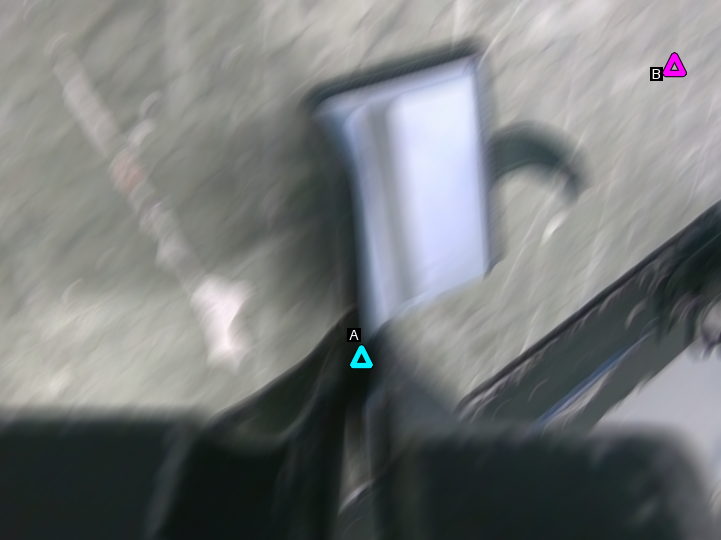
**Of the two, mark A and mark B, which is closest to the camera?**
mark A

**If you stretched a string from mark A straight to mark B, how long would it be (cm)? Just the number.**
26.2

